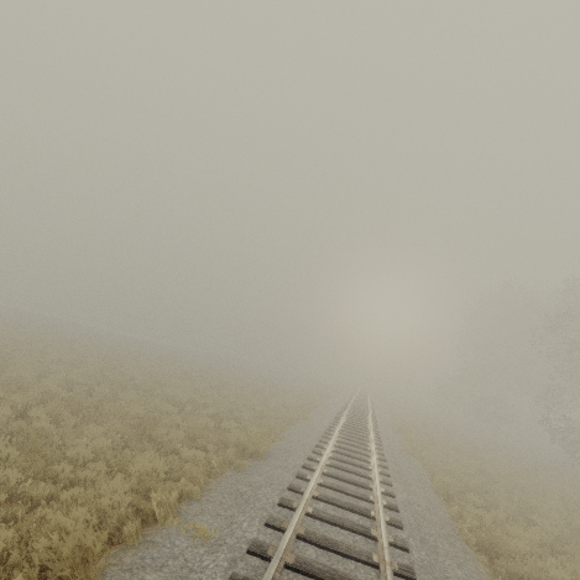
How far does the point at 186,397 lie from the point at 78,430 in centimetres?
758

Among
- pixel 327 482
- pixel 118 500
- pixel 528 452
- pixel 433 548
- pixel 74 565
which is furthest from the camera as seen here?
pixel 528 452

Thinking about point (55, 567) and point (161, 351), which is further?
point (161, 351)

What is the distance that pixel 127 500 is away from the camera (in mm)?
6751

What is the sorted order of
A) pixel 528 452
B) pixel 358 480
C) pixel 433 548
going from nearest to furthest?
pixel 433 548, pixel 358 480, pixel 528 452

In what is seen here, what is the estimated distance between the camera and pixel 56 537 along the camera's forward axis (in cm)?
469

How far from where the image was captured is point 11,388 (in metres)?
12.4

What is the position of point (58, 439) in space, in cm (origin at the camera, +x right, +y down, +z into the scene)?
(-561, 366, 910)

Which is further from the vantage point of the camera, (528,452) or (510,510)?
(528,452)

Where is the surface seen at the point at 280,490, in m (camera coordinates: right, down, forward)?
(-0.25, 4.46, 8.60)

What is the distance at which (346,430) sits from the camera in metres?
19.0

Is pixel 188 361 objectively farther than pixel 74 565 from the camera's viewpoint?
Yes

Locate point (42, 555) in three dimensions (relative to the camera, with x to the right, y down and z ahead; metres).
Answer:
(-3.00, 3.24, 4.51)

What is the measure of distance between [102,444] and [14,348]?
47.9ft

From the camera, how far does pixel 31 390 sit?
12707 millimetres

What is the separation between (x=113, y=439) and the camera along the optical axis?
992 cm

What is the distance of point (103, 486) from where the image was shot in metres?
6.69
